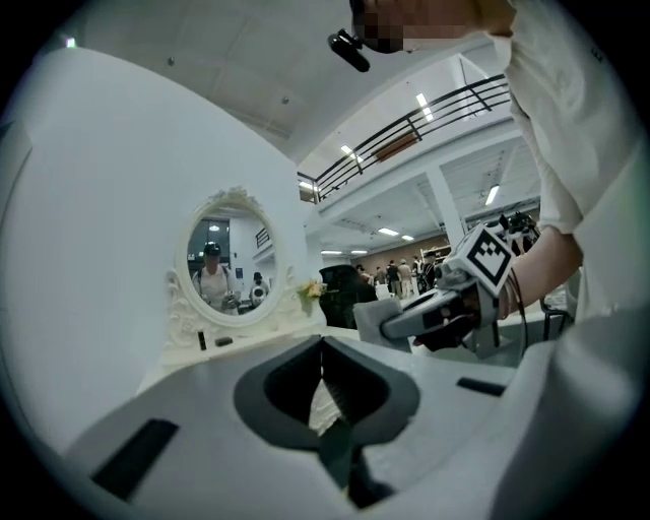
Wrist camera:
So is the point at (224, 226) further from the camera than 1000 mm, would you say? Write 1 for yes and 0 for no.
0

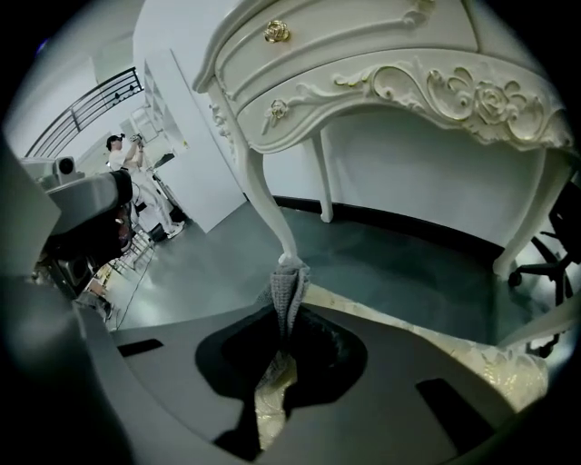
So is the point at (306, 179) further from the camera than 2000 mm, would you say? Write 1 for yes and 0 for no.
0

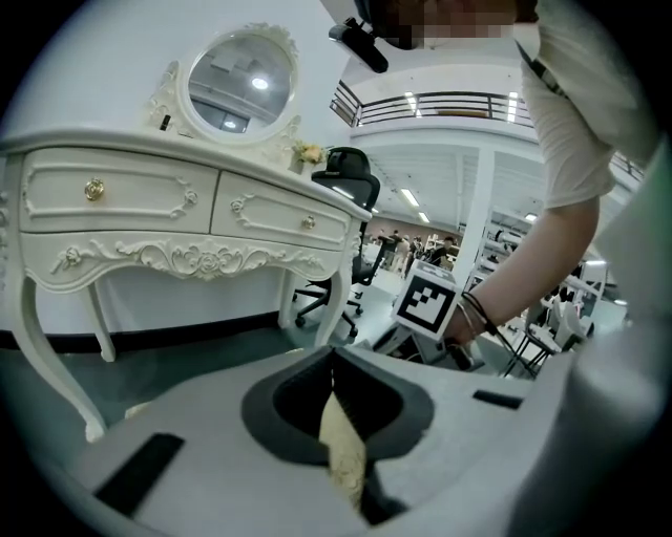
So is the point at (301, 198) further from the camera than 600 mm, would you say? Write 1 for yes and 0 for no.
0

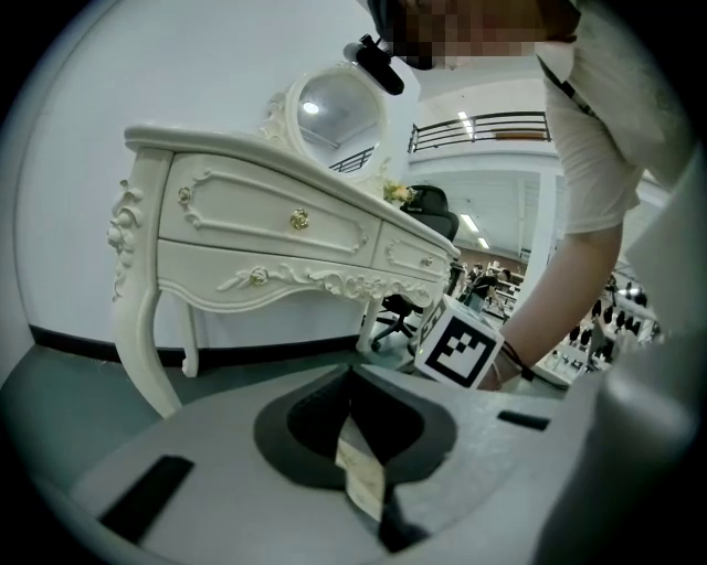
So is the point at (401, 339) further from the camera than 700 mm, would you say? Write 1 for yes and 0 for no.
1

